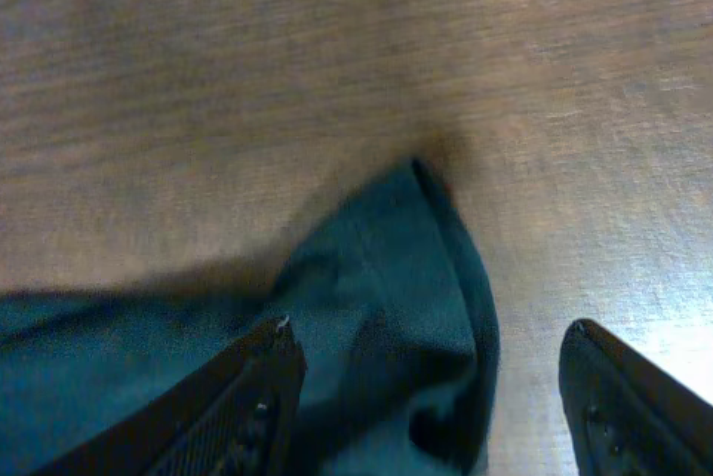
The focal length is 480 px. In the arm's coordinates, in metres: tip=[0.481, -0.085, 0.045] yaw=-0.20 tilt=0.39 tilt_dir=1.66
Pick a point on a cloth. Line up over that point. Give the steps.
Cloth: at (68, 359)
Where the gripper would land: (446, 325)
Error right in the image: about -0.129 m
Error up in the image: about -0.019 m
Image right, in the arm's axes = (cos(yaw), sin(yaw)) = (cos(-0.20), sin(-0.20)) = (0.980, -0.199)
Image up, in the arm's axes = (-sin(yaw), cos(yaw)) = (0.199, 0.980)
Move = error right * image right + error up * image up = -0.129 * (0.980, -0.199) + (-0.019) * (0.199, 0.980) = (-0.130, 0.007) m
Goal = tip + move = (0.481, -0.085) + (-0.130, 0.007) = (0.351, -0.078) m
Distance to move = sqrt((-0.130)^2 + 0.007^2) = 0.130 m
Lined up before moving (within 0.02 m)? 0.130 >= 0.02, so no
